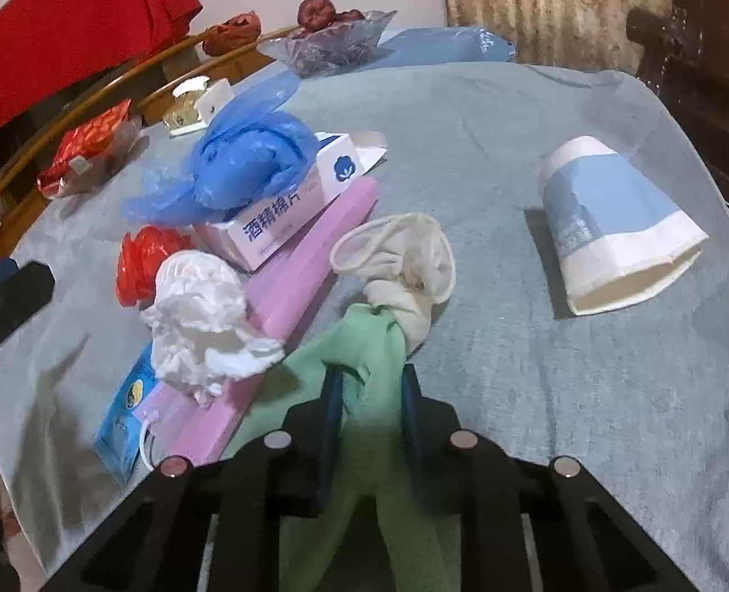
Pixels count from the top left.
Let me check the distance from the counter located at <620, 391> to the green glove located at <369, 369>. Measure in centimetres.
They're about 9.8 cm apart.

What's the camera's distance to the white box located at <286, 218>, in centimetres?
Maybe 18.3 cm.

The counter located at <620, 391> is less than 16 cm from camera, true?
Yes.

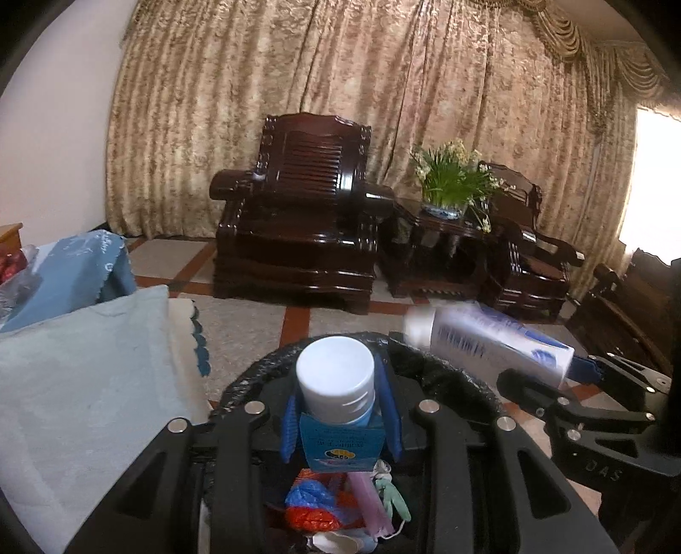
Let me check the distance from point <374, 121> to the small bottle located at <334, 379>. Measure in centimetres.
They're about 189.9 cm apart.

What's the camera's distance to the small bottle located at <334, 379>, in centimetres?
Maybe 8.3 cm.

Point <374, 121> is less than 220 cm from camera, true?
Yes.

